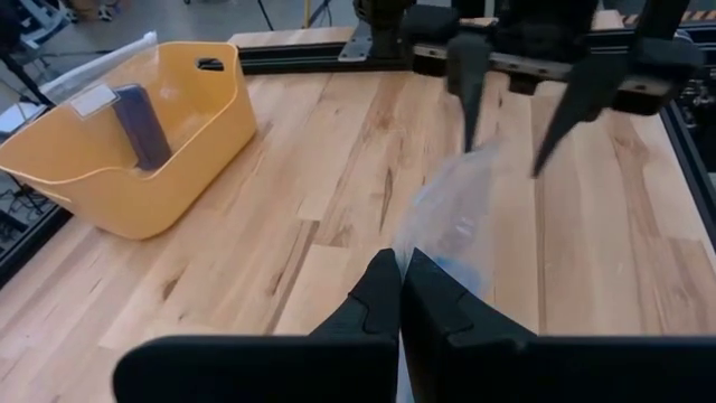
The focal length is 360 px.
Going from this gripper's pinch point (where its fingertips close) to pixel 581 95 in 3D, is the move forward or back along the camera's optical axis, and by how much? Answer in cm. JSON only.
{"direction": "forward", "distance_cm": 11.7}

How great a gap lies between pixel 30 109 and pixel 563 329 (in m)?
3.377

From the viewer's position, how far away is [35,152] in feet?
1.391

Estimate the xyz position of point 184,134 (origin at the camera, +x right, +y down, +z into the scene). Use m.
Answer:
(-0.277, -0.109, 0.565)

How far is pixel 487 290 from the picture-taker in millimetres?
322

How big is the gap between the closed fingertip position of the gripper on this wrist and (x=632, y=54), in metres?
0.222

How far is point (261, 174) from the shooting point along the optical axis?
48.4 cm

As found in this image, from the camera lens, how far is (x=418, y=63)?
0.296m

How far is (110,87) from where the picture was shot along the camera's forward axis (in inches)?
17.98

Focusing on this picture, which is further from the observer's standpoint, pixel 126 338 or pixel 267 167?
pixel 267 167

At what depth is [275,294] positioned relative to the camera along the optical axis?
35.6cm

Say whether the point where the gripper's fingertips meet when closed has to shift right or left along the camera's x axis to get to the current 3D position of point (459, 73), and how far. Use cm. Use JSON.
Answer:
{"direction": "right", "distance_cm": 6.1}

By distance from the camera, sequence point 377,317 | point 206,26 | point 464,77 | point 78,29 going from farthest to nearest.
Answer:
point 78,29 > point 206,26 > point 464,77 > point 377,317

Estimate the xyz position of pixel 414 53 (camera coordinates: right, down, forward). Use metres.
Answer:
(0.042, -0.119, 0.285)

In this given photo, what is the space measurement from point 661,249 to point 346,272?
0.286 meters

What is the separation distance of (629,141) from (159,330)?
54.3 cm

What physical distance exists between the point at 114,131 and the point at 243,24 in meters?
3.174

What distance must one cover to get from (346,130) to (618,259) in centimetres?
35.4

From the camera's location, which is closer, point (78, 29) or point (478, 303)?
point (478, 303)

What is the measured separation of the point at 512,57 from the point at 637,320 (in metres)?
0.226

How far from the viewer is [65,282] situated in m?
0.412

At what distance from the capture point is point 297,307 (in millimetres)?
343

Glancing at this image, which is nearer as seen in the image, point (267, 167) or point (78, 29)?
point (267, 167)

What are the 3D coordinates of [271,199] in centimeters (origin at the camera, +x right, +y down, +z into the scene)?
(-11.0, -0.6, 44.7)

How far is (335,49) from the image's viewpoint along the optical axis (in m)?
0.649

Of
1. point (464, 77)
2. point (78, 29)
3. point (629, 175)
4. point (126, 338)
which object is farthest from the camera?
point (78, 29)

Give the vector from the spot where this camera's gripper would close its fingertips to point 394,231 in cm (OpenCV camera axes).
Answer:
(2.5, 0.9, 27.5)
